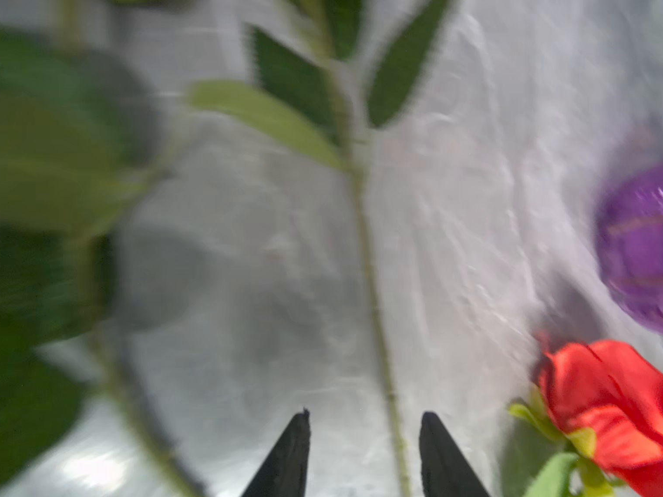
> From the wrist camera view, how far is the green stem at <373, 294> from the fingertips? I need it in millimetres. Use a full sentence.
From the end effector fingertips to the green stem at <373, 294> it is 56 mm.
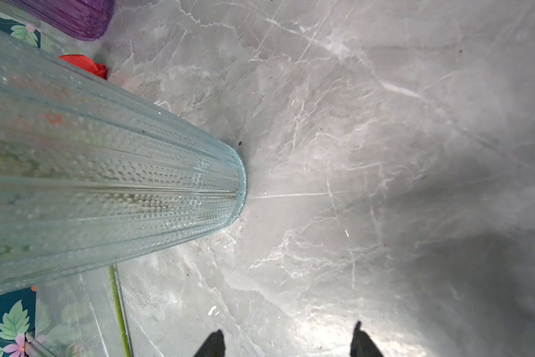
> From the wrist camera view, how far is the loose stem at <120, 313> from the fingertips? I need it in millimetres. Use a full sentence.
From the end effector fingertips to the loose stem at <120, 313> it is 303 mm.
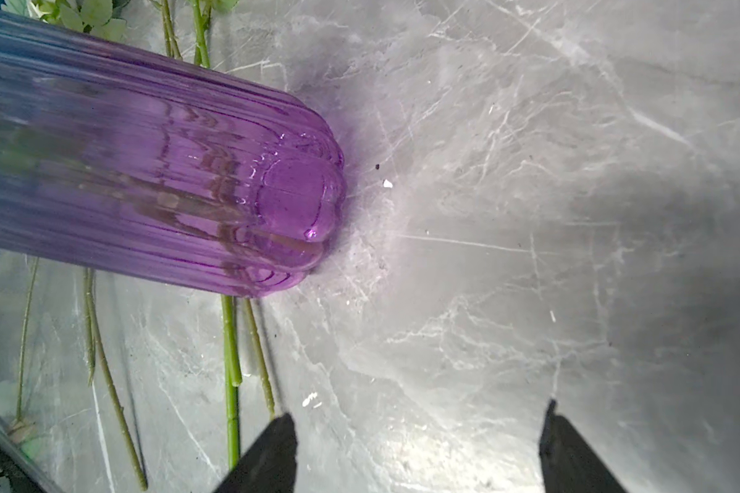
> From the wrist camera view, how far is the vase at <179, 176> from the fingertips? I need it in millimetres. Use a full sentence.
From the end effector fingertips to the vase at <179, 176> it is 136 mm.
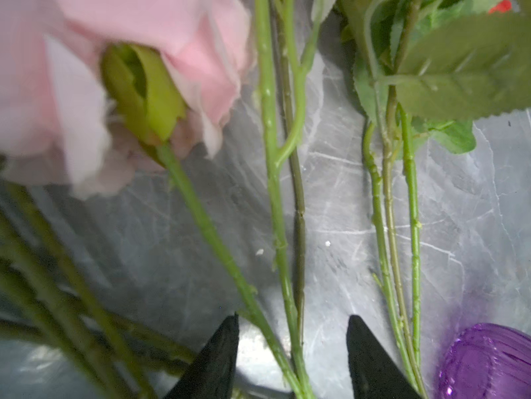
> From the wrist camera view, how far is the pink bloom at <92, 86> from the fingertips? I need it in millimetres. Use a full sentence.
From the end effector fingertips to the pink bloom at <92, 86> it is 96 mm.
